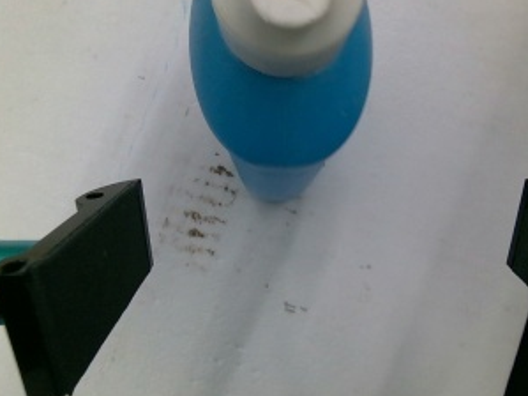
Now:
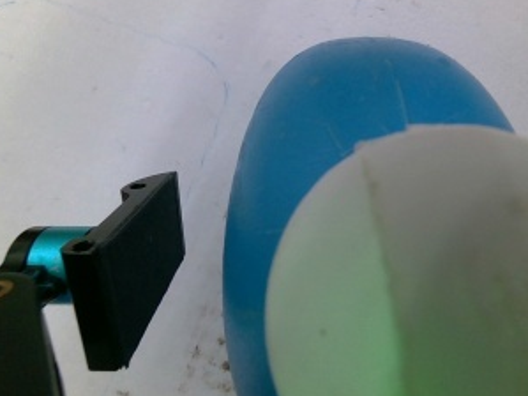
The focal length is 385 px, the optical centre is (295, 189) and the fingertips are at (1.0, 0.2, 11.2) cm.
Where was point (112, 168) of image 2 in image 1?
[86, 73]
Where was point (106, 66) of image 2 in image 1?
out of view
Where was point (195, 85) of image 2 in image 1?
[157, 2]
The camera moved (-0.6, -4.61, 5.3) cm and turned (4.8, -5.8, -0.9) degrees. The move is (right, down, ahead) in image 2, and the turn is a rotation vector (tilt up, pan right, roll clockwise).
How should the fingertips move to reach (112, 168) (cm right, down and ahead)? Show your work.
Same point in image 1: (86, 73)
Lens distortion: small
With the camera's turn undone = (86, 73) rotated by (-4.8, 5.8, 0.9) degrees = (139, 109)
Parallax in y = 109 - 168 = -59 px
Pixels from centre = 109 - 189 = -80 px
Depth = (focal length × move down - pixels from centre × move ahead) / parallax = (385 × (-4.61) - (-80) × 5.3) / (-59) = (-1774.85 - (-424)) / (-59) = -1350.85 / (-59) = 22.9 cm
Right of the camera = (x - centre x) × depth / focal length = (112 - 295) × 22.9 / 385 = -10.9 cm
Down from the camera = (y - centre y) × depth / focal length = (168 - 189) × 22.9 / 385 = -1.2 cm
Offset = (right, down, depth) - fingertips = (-10.9, -1.2, 22.9) - (1.0, 0.2, 11.2) = (-11.9, -1.4, 11.7) cm
If I closed now, would that point be between the fingertips? no
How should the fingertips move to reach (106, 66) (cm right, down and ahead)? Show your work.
Same point in image 1: out of view, so can't triangulate
Depth ≈ 23.6 cm
Right of the camera = (x - centre x) × depth / focal length = (106 - 295) × 23.6 / 385 = -11.6 cm
Down from the camera = (y - centre y) × depth / focal length = (66 - 189) × 23.6 / 385 = -7.5 cm
Offset = (right, down, depth) - fingertips = (-11.6, -7.5, 23.6) - (1.0, 0.2, 11.2) = (-12.6, -7.7, 12.4) cm
If I closed now, would that point be between the fingertips? no
